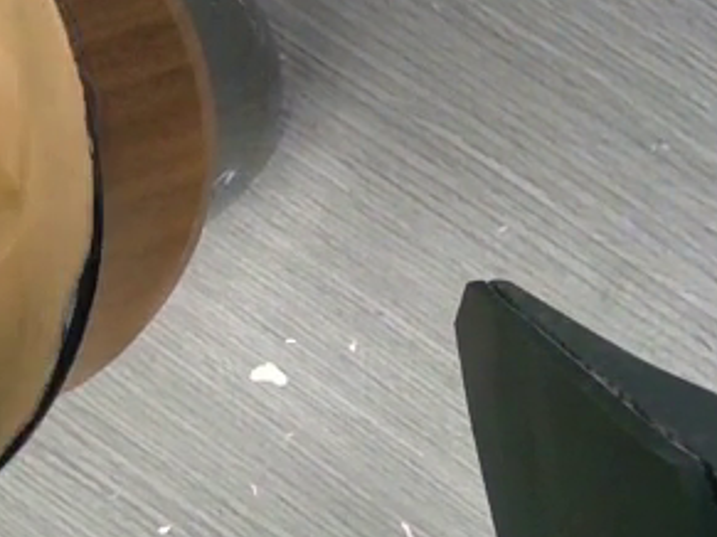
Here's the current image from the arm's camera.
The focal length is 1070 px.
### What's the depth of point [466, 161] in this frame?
Maybe 0.310 metres.

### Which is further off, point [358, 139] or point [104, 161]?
My answer is point [358, 139].

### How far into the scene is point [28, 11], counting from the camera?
I'd say 0.104 metres.

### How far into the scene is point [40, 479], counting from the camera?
I'd estimate 0.341 metres.

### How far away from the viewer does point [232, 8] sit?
Roughly 0.300 metres from the viewpoint.

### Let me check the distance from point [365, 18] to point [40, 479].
Around 0.179 metres.

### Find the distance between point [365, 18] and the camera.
The depth is 0.301 metres.

